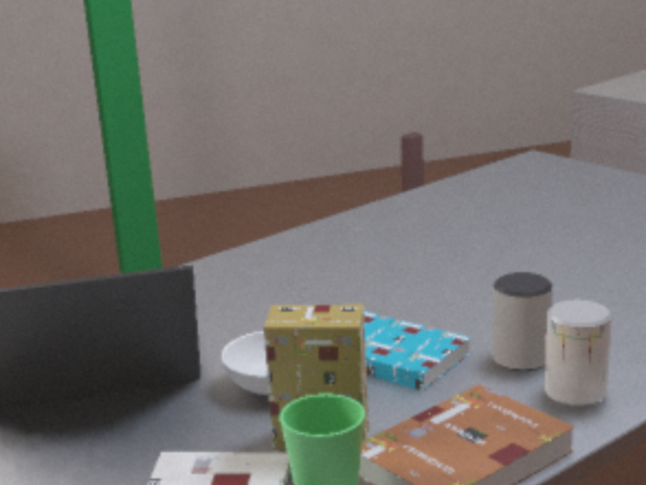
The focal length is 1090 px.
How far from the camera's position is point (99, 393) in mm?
1390

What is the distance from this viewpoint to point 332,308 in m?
1.212

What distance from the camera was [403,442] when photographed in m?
1.187

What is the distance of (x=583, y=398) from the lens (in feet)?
4.252

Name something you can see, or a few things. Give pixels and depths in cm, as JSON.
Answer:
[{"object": "box", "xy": [315, 358], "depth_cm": 118.0}, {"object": "laptop", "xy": [64, 339], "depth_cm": 131.1}, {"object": "book", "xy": [409, 352], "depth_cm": 140.8}, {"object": "can", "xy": [521, 321], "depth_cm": 136.7}]

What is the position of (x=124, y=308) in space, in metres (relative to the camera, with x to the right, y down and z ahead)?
(-0.238, 0.079, 1.297)

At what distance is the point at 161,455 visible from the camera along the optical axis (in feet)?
4.002

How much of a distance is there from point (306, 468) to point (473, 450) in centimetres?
19.6

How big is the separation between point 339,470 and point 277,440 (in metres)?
0.158

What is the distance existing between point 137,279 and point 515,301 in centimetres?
46.6

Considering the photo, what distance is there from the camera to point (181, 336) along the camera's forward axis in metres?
1.352

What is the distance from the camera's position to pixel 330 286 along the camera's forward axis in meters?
1.691

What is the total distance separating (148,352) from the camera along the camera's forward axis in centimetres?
135.8

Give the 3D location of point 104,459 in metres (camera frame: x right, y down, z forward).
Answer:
(-0.252, 0.251, 1.242)
